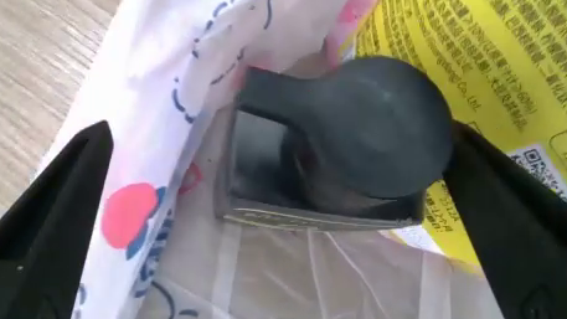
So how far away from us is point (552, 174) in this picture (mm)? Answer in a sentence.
From the viewpoint of this photo, point (552, 174) is 125 mm away.

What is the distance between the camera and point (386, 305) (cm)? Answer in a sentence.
Looking through the camera, point (386, 305) is about 21.5 cm away.

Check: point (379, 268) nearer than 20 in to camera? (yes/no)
Yes.

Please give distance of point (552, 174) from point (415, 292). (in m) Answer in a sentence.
The 3D distance between point (552, 174) and point (415, 292) comes to 0.115 m.

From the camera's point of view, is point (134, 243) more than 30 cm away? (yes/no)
No.

